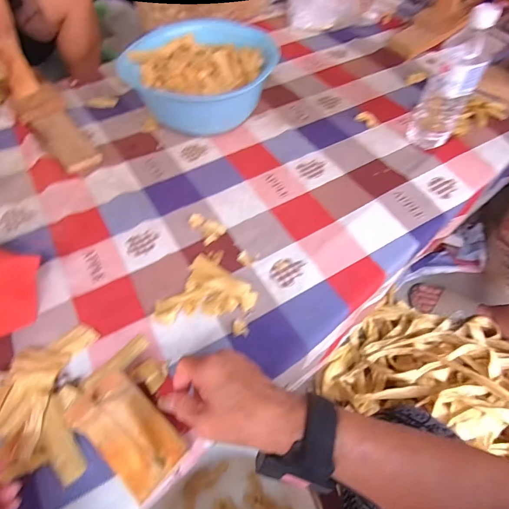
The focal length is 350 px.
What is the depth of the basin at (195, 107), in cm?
68.9
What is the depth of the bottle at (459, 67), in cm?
56.3
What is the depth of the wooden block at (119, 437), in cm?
33.8
